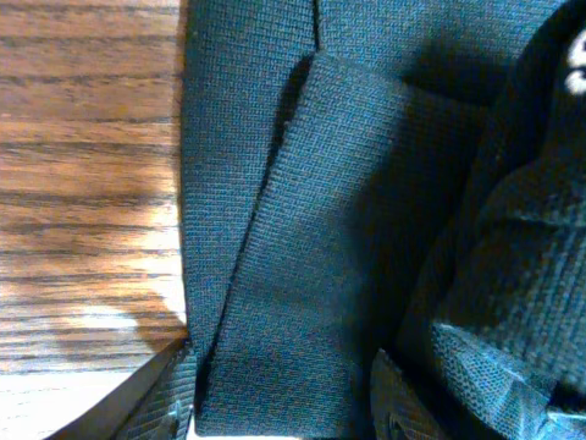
Order the spot at pixel (50, 81) and the spot at pixel (77, 391) by distance to the camera: which is closest?
The spot at pixel (50, 81).
Measure the straight-line distance from the spot at pixel (333, 318) to the spot at pixel (377, 119).
1.8in.
Tell me the distance from the viewpoint to the spot at pixel (377, 119).
3.1in.
Depth estimate for the spot at pixel (109, 17), please.
2.5in.
please estimate depth for the spot at pixel (333, 318)
3.6in.
Check: the spot at pixel (521, 18) nearer than 2in to camera?
No.
How far back from the lens is the spot at pixel (206, 397)?
3.5in.
